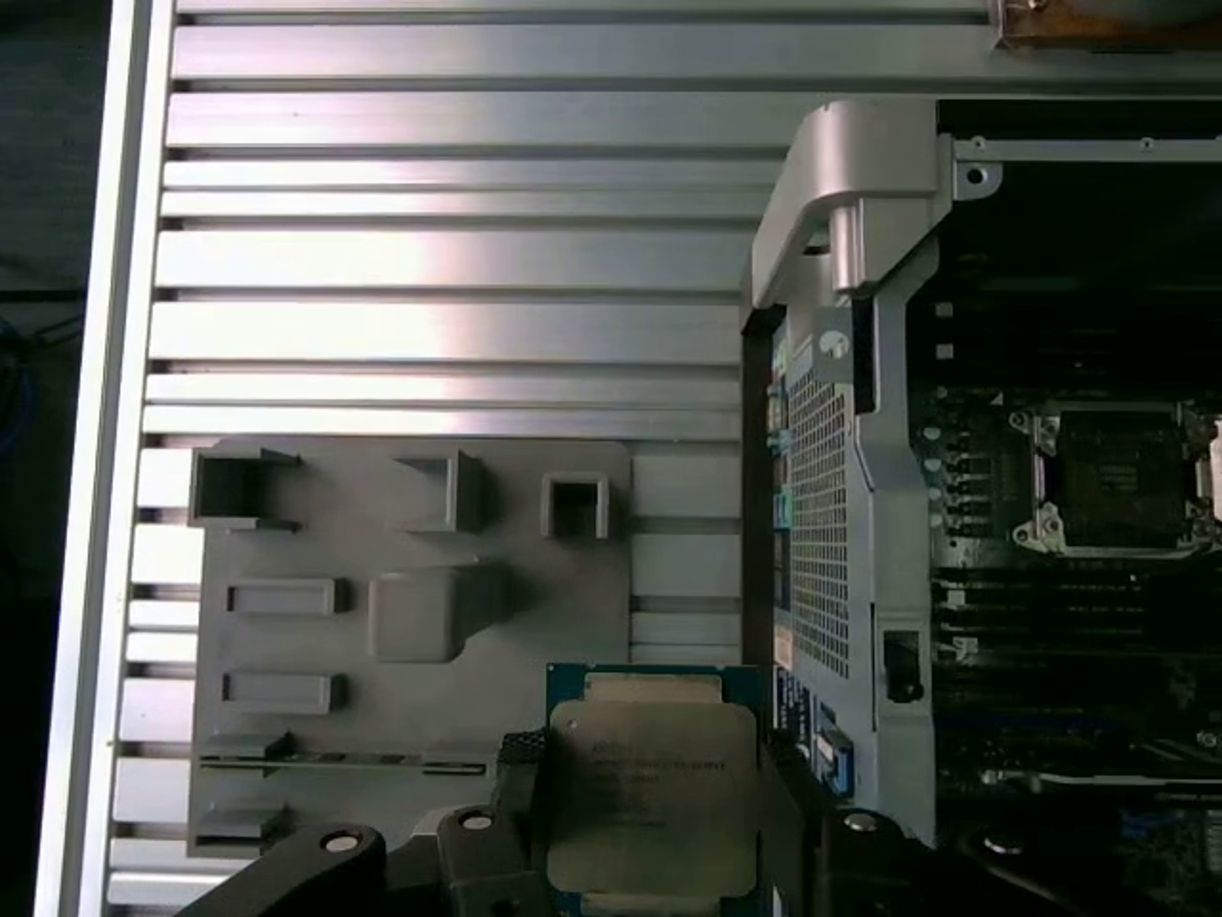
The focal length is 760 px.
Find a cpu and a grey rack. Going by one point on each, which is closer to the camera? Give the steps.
Cpu: pixel (661, 803), depth ≈ 15.1 cm
Grey rack: pixel (411, 629), depth ≈ 24.0 cm
Comparison: 15.1 < 24.0
Closer: cpu
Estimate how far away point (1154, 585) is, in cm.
35.4
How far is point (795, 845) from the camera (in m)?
0.119
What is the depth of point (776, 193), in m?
0.282
